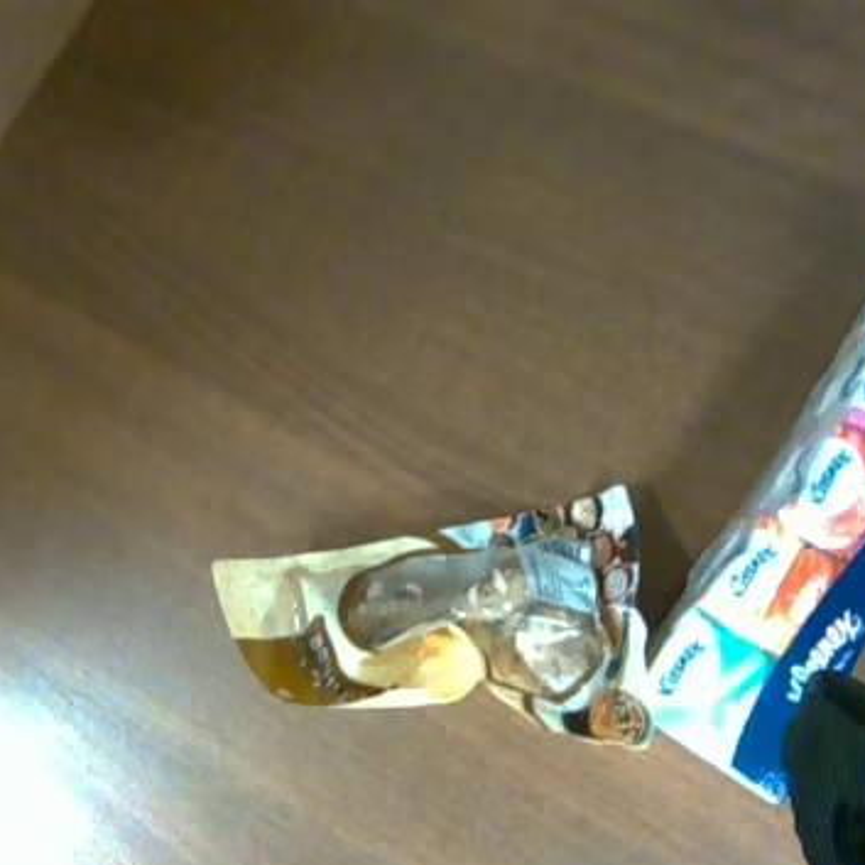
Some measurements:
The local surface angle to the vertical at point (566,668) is 76°.
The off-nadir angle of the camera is 18°.
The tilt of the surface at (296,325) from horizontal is 0°.
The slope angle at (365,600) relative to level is 44°.
